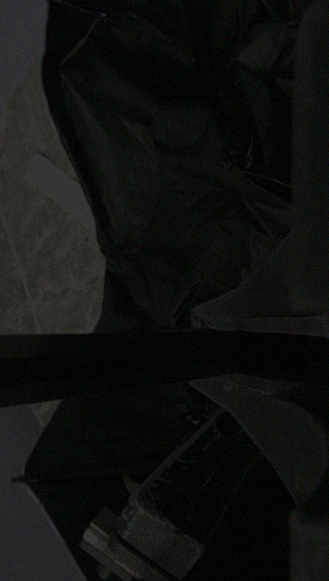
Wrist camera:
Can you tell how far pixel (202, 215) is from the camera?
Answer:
15.5 inches.
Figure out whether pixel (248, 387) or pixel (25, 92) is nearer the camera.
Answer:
Pixel (248, 387).
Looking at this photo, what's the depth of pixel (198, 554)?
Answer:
5.0 inches.
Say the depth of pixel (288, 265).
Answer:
3.2 inches.
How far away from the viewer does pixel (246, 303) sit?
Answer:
3.9 inches.
